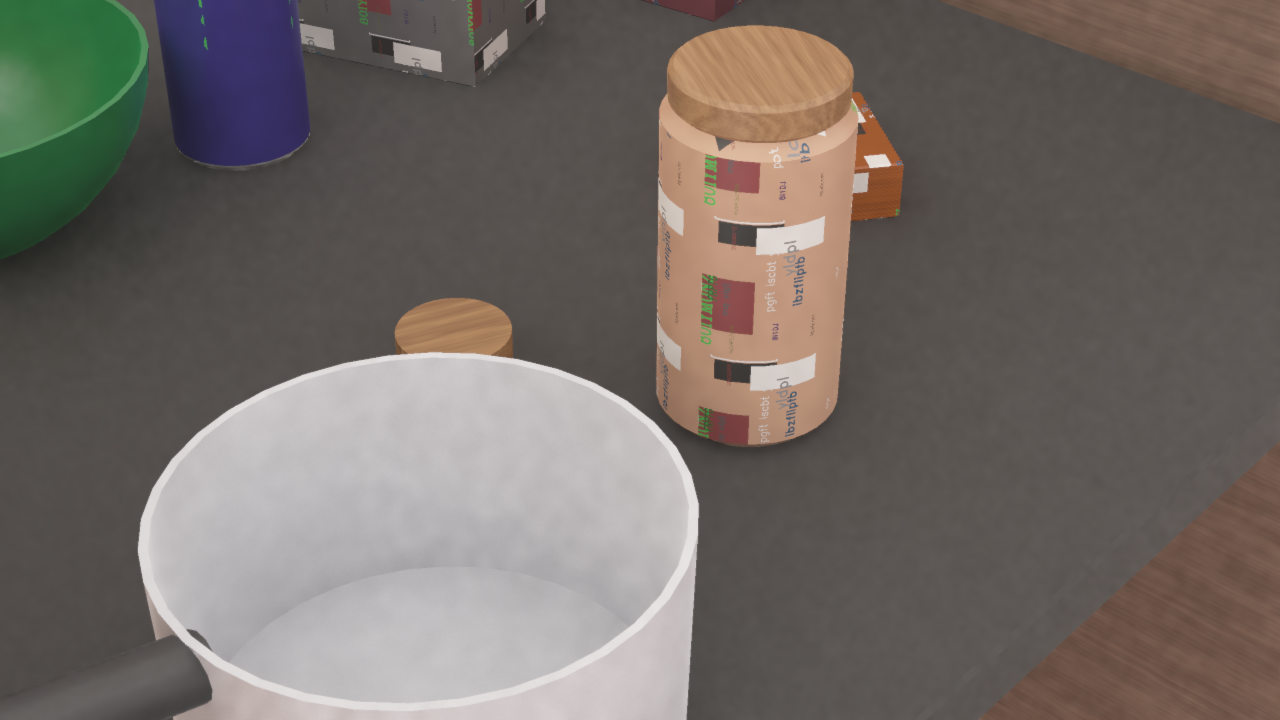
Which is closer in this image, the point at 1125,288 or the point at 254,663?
the point at 254,663

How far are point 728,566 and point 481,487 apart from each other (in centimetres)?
9.8

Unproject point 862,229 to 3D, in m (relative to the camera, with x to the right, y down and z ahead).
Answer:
(0.103, -0.060, 0.940)

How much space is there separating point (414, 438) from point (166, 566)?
10.6 cm

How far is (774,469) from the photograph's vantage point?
794mm

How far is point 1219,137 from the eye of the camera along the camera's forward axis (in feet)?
3.323

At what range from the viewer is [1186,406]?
829mm

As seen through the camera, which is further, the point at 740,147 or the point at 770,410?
the point at 770,410

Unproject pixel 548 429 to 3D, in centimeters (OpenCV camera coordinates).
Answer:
(-3.1, 2.4, 69.7)

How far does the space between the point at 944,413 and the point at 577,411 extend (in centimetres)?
20.1

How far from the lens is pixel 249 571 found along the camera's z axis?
696 mm

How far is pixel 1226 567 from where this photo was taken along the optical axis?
1194 millimetres

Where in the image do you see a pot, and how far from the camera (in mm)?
(410,557), 736 mm

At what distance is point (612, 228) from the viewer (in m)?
0.940

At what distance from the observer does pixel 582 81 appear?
105.9 centimetres

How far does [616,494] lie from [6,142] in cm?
44.3

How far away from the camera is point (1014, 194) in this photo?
0.967 metres

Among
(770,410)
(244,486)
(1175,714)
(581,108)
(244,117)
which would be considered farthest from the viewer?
(1175,714)
